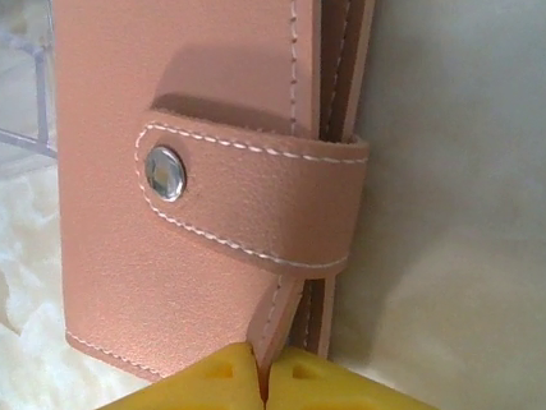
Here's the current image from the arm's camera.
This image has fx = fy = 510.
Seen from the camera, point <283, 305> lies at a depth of 0.083 m.
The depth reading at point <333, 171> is 0.074 m.
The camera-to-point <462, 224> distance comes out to 0.084 m.
